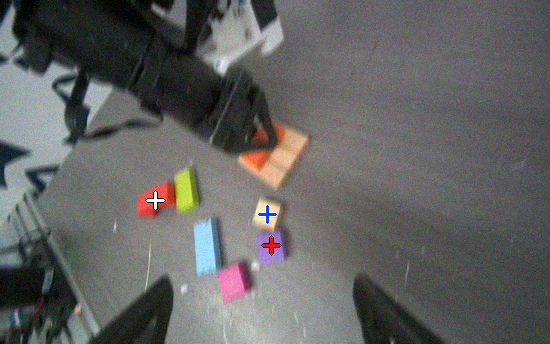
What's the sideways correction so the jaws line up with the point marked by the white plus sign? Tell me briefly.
About 16.1 centimeters left.
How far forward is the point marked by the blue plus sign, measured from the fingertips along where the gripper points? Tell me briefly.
12.4 centimeters forward.
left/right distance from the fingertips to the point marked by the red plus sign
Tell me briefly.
1.0 centimeters right or so.
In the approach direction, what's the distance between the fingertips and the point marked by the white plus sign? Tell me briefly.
Approximately 18.0 centimeters.
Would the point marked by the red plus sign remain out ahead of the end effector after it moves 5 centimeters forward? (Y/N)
Y.
